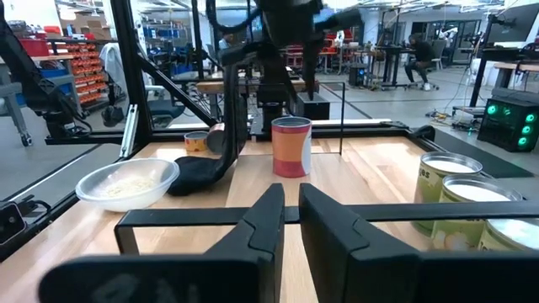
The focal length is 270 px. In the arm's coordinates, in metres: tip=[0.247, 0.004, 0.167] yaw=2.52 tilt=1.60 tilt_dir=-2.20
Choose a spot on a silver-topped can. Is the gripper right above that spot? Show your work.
Silver-topped can: at (442, 164)
Where the gripper would land: below the image
Error right in the image ≈ 0.213 m
Error up in the image ≈ 0.230 m
Image right, in the arm's axes = (cos(yaw), sin(yaw)) = (cos(2.52), sin(2.52)) = (-0.813, 0.582)
Image up, in the arm's axes = (-sin(yaw), cos(yaw)) = (-0.582, -0.813)
Move = error right * image right + error up * image up = 0.213 * (-0.813, 0.582) + 0.230 * (-0.582, -0.813) = (-0.307, -0.063) m
New position = tip + move = (0.247, 0.004) + (-0.307, -0.063) = (-0.060, -0.059) m
Length of the move = sqrt((-0.307)^2 + (-0.063)^2) = 0.313 m
Lined up (within 0.02 m)? 0.313 >= 0.02, so no
